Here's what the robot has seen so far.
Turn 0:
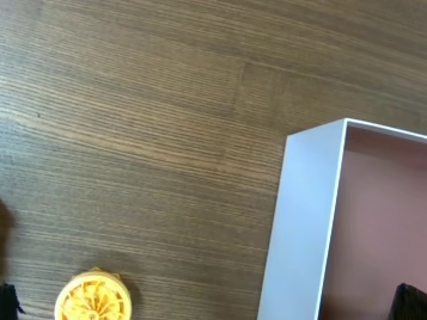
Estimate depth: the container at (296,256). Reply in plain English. Around 26.4 cm.
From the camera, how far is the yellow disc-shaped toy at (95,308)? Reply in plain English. I'd estimate 26.3 cm.
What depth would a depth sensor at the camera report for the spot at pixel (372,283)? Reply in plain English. 33.4 cm, roughly.
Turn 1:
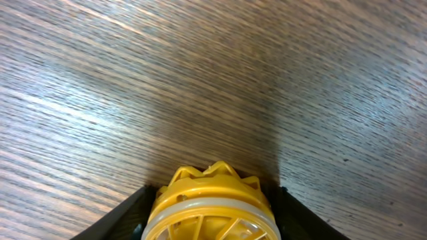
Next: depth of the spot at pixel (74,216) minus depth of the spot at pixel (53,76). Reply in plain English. By about 2.9 cm.
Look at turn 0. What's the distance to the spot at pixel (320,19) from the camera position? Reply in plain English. Its depth is about 34.2 cm.
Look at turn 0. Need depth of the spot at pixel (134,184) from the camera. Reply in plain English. Its depth is about 29.9 cm.
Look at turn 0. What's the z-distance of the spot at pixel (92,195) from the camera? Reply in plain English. 29.2 cm from the camera.
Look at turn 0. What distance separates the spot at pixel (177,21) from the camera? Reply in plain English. About 31.6 cm from the camera.
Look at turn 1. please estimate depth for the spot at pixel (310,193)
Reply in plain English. Roughly 9.8 cm from the viewpoint.
